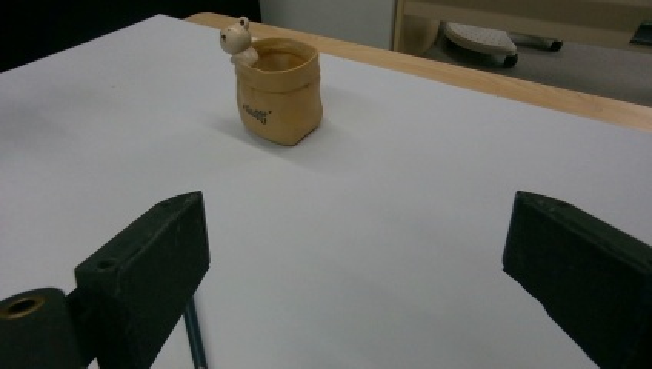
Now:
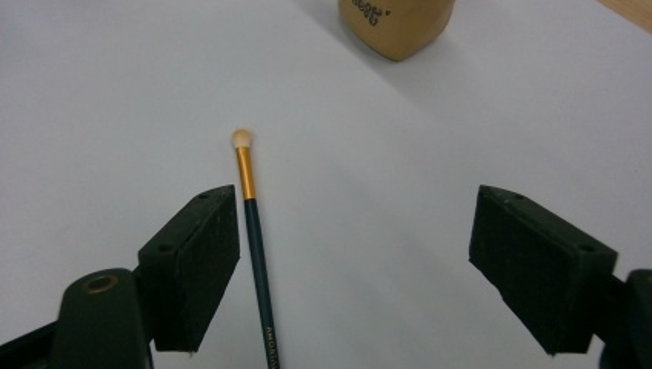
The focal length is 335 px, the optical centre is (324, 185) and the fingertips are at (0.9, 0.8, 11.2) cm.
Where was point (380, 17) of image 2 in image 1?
[266, 117]
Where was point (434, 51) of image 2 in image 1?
[320, 132]
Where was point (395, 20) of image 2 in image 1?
[277, 115]
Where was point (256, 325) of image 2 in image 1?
[189, 361]
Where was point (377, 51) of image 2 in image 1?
[276, 142]
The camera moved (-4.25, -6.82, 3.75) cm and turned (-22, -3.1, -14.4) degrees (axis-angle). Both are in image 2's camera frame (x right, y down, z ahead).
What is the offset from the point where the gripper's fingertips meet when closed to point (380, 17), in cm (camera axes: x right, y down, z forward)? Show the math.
Match in image 1: (266, 117)
Lens distortion: small
With the camera's turn undone = (266, 117) rotated by (22, 3.1, 14.4) degrees = (316, -47)
Parallax in x = 316 - 380 = -64 px
Pixels from centre = 316 - 324 = -8 px
Depth = (focal length × move right - pixels from centre × move ahead) / parallax = (335 × (-4.25) - (-8) × 3.75) / (-64) = (-1423.75 - (-30)) / (-64) = -1393.75 / (-64) = 21.8 cm
Right of the camera = (x - centre x) × depth / focal length = (380 - 324) × 21.8 / 335 = 3.6 cm
Down from the camera = (y - centre y) × depth / focal length = (17 - 185) × 21.8 / 335 = -10.9 cm
Offset = (right, down, depth) - fingertips = (3.6, -10.9, 21.8) - (0.9, 0.8, 11.2) = (2.7, -11.7, 10.6) cm
Between the fingers? no
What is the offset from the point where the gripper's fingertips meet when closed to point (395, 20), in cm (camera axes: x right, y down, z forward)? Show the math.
Match in image 1: (277, 115)
Lens distortion: small
With the camera's turn undone = (277, 115) rotated by (22, 3.1, 14.4) degrees = (329, -47)
Parallax in y = -47 - 20 = -67 px
Pixels from centre = -47 - 185 = -232 px
Depth = (focal length × move down - pixels from centre × move ahead) / parallax = (335 × (-6.82) - (-232) × 3.75) / (-67) = (-2284.7 - (-870)) / (-67) = -1414.7 / (-67) = 21.1 cm
Right of the camera = (x - centre x) × depth / focal length = (395 - 324) × 21.1 / 335 = 4.5 cm
Down from the camera = (y - centre y) × depth / focal length = (20 - 185) × 21.1 / 335 = -10.4 cm
Offset = (right, down, depth) - fingertips = (4.5, -10.4, 21.1) - (0.9, 0.8, 11.2) = (3.6, -11.2, 9.9) cm
Between the fingers? no
